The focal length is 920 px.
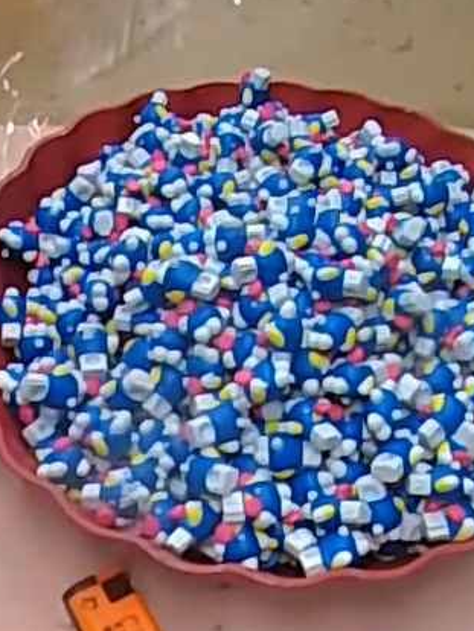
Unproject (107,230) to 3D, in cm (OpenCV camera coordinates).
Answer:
(-5.1, -3.4, 37.0)

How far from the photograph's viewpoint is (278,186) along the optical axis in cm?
37.3

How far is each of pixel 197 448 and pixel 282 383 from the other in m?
0.036

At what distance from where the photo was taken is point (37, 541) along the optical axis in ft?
1.087

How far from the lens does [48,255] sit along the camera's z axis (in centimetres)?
37.8

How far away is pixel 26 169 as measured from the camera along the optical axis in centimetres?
39.1

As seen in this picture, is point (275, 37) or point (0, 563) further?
point (275, 37)

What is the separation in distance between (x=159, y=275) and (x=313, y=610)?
13.0 cm

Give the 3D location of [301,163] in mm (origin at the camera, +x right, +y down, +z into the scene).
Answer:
(27, -63, 385)

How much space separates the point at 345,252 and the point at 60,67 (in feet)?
0.882

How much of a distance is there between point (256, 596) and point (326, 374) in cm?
8.3

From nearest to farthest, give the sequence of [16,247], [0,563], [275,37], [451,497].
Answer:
1. [451,497]
2. [0,563]
3. [16,247]
4. [275,37]

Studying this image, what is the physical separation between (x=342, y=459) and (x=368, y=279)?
0.063m

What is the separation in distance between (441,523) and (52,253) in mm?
187

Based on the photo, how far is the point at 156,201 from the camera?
14.59 inches

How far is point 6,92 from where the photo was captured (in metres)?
0.507

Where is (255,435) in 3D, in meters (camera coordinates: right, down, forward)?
(0.006, 0.040, 0.311)

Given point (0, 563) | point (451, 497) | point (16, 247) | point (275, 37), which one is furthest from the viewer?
point (275, 37)

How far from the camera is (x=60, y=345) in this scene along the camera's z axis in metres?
0.351

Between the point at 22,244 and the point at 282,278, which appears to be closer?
the point at 282,278

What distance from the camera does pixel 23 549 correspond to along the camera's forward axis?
329 millimetres

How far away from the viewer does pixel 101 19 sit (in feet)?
1.800
